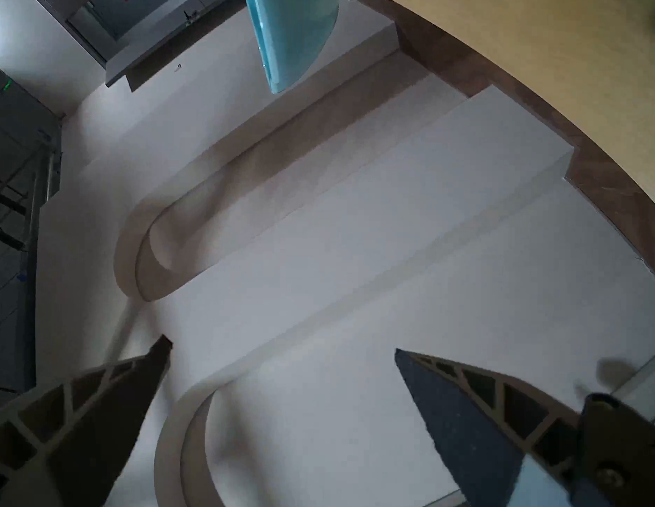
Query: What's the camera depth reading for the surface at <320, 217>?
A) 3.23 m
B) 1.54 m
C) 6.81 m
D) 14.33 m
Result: B)
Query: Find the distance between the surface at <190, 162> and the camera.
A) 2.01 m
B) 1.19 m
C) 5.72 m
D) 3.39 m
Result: A)
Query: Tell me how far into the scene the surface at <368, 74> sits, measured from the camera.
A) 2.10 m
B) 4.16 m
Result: A)
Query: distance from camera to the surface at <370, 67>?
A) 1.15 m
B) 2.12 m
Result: B)
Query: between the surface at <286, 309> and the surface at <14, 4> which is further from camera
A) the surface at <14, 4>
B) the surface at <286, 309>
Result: A)
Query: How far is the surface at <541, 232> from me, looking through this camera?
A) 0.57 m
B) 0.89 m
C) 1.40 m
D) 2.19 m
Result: C)
